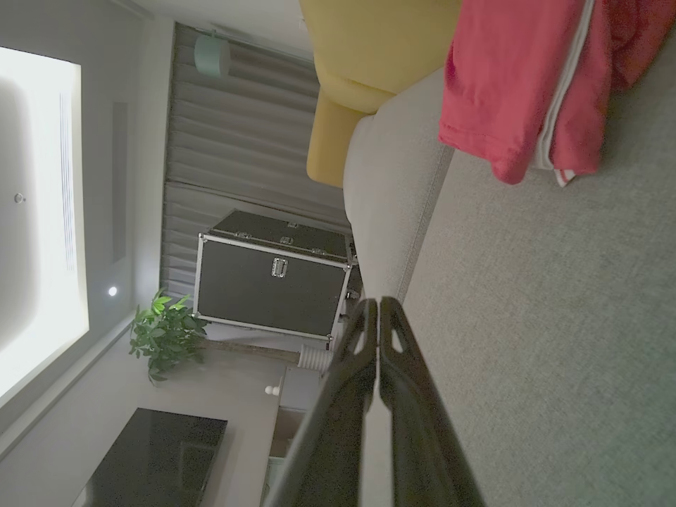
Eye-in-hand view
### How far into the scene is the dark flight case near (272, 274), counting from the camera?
approx. 2791 millimetres

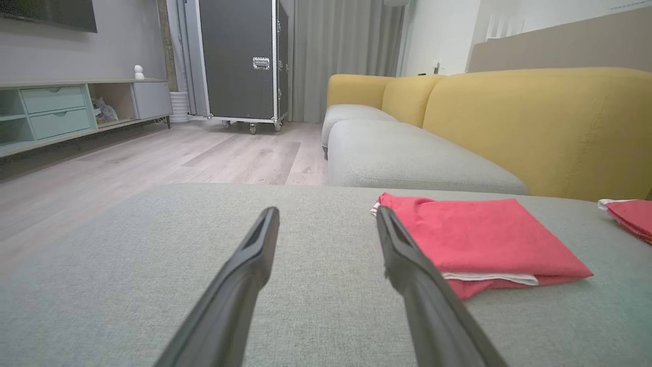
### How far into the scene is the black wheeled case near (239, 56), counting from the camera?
approx. 2318 millimetres

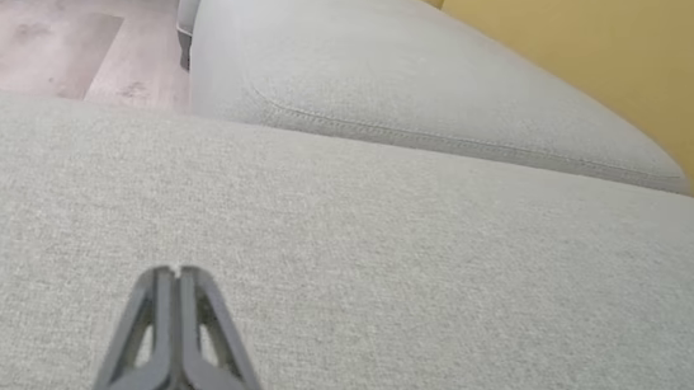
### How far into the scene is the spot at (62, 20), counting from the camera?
approx. 1991 millimetres

